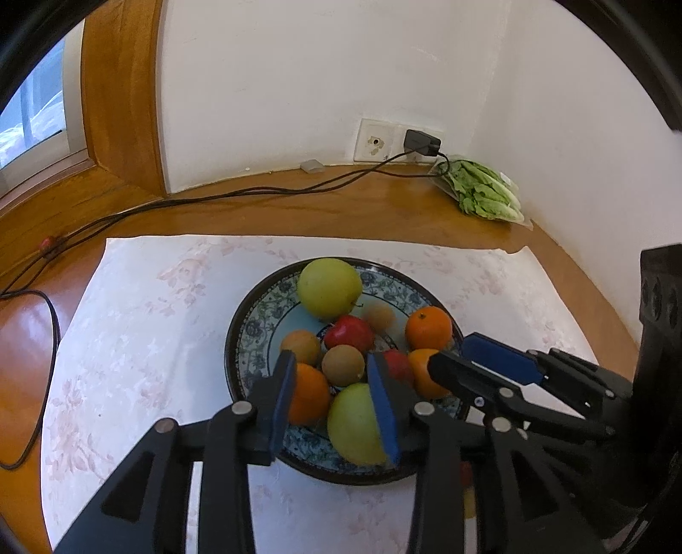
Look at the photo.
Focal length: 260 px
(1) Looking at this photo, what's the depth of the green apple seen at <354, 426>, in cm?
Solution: 11.0 cm
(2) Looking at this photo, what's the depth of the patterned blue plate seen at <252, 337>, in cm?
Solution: 16.9 cm
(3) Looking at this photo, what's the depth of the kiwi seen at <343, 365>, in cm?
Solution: 14.4 cm
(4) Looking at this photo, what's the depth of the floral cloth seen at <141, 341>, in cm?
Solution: 15.5 cm
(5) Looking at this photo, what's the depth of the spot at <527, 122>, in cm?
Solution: 42.2 cm
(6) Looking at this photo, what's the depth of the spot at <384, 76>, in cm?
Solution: 34.6 cm
